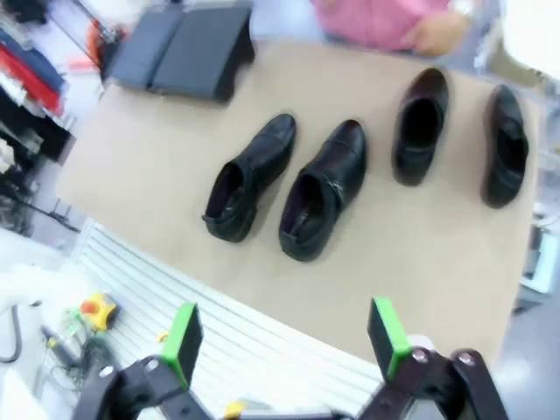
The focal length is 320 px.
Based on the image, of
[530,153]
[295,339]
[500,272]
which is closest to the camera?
[500,272]

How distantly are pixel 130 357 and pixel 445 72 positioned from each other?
102.7 cm

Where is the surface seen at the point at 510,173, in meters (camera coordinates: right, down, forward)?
(0.352, -0.063, 0.393)

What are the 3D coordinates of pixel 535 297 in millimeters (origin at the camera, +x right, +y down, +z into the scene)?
(858, 277, 791)

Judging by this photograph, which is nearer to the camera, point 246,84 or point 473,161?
point 473,161

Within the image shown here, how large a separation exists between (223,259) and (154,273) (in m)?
0.309

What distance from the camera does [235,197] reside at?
21.55 inches

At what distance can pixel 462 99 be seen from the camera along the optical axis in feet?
1.765

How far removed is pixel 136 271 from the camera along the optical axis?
0.801 meters

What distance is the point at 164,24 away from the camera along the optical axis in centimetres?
72.5

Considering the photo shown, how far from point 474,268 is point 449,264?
0.149 ft

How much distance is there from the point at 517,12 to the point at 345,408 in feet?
3.512

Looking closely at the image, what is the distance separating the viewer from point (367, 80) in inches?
24.12

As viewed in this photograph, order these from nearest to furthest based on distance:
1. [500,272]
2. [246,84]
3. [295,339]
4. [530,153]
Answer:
[500,272] → [530,153] → [295,339] → [246,84]

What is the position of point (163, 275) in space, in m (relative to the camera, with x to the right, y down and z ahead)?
(-0.300, 0.155, 0.773)

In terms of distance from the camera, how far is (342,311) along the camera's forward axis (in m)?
0.491

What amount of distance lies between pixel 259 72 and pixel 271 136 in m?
0.235

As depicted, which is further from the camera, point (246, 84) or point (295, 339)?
point (246, 84)

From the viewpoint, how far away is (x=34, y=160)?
2521mm

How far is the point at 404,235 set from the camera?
499mm

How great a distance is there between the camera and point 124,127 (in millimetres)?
791

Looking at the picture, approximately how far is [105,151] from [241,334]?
609 millimetres

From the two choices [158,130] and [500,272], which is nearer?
[500,272]
